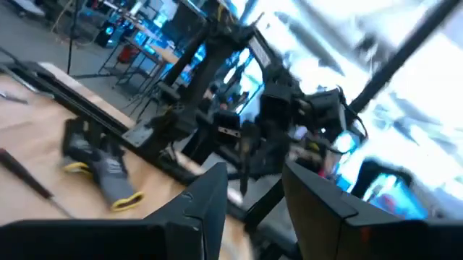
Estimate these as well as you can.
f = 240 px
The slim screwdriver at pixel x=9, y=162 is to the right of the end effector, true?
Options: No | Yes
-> No
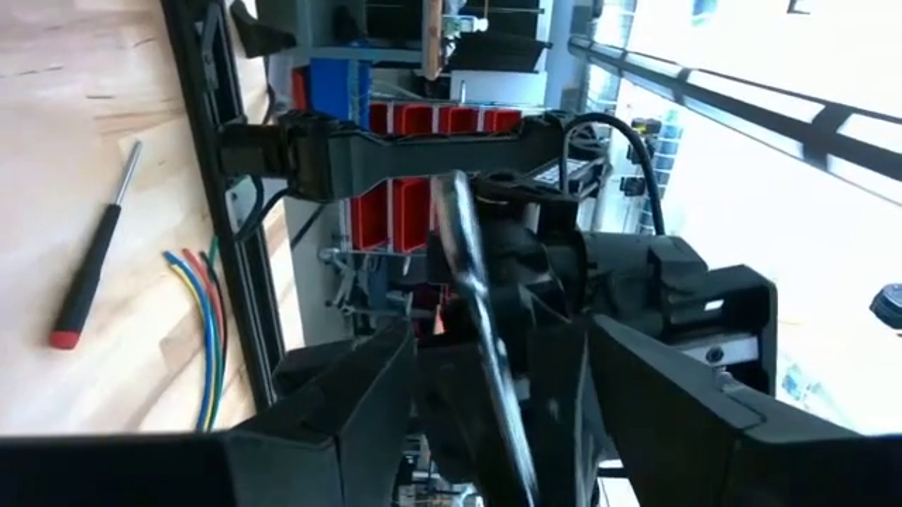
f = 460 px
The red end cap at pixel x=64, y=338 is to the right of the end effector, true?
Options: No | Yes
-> No
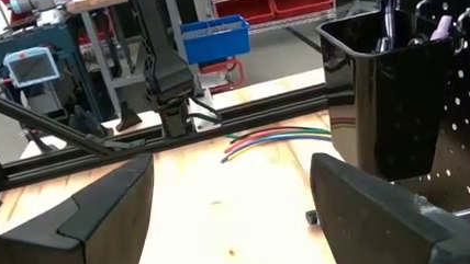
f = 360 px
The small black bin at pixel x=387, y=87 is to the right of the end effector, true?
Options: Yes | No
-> Yes
